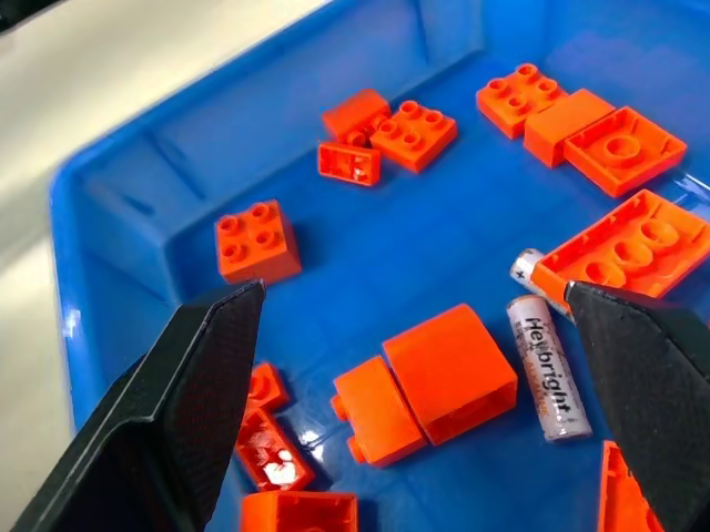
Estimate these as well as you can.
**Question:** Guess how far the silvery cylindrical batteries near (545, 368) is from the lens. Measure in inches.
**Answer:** It's 5.7 in away.

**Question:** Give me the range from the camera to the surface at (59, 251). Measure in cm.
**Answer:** About 17.3 cm from the camera.

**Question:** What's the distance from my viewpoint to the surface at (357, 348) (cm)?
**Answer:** About 17.4 cm.

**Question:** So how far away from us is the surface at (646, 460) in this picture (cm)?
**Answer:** Around 7.3 cm.

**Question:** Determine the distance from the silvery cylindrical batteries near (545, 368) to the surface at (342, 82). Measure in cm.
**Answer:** Roughly 16.8 cm.

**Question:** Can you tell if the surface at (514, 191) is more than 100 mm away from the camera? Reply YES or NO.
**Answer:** YES

